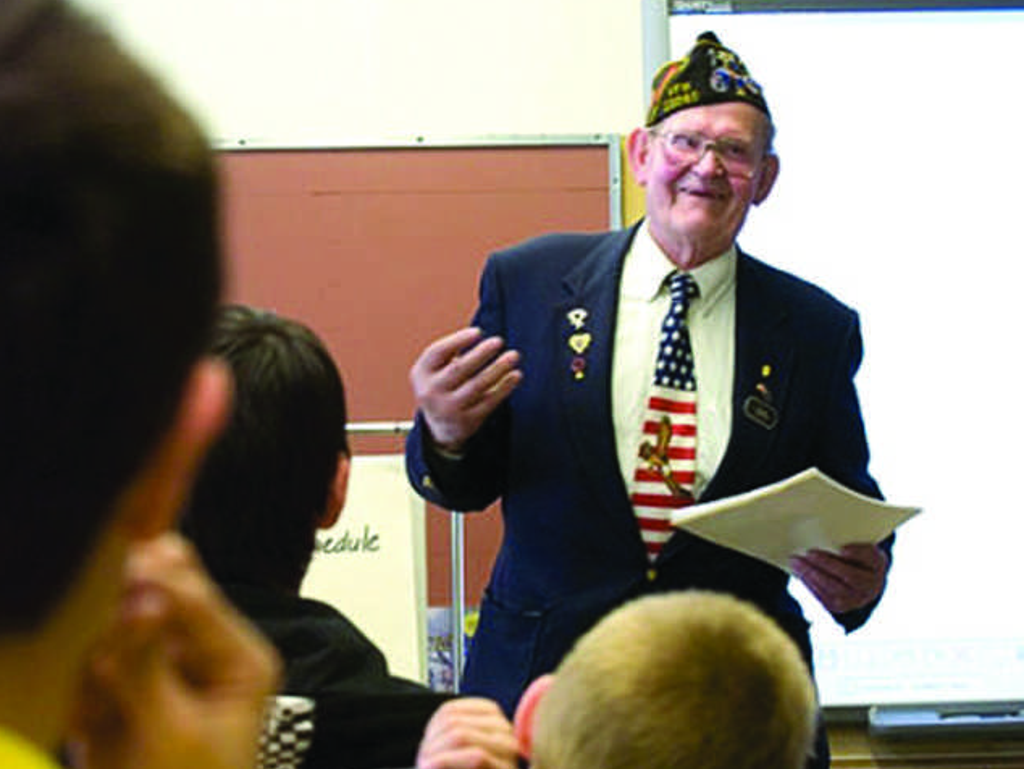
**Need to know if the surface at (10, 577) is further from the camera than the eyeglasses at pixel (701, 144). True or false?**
false

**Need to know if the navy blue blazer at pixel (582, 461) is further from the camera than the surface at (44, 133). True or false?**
true

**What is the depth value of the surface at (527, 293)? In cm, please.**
Its depth is about 283 cm.

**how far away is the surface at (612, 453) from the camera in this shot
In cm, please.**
About 272 cm from the camera.

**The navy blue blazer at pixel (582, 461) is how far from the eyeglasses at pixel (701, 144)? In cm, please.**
Just about 41 cm.

